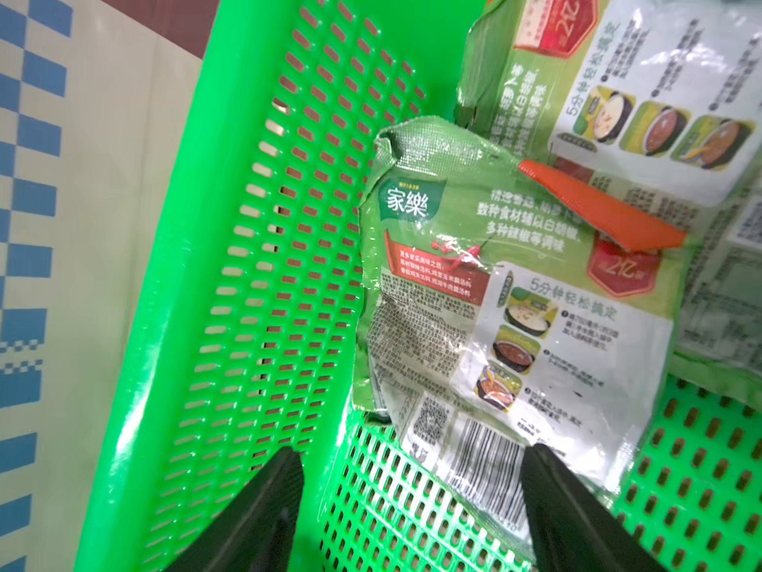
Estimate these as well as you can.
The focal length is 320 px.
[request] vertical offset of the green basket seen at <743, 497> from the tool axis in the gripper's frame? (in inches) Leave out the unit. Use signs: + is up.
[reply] -1.0
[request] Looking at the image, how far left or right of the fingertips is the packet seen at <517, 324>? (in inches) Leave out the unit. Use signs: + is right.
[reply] 1.3
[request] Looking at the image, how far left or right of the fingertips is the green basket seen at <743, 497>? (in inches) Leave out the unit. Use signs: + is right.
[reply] 4.6
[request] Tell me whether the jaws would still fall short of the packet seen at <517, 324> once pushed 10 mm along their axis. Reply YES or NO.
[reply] YES
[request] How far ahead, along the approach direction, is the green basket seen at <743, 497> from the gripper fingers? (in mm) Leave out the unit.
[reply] 9
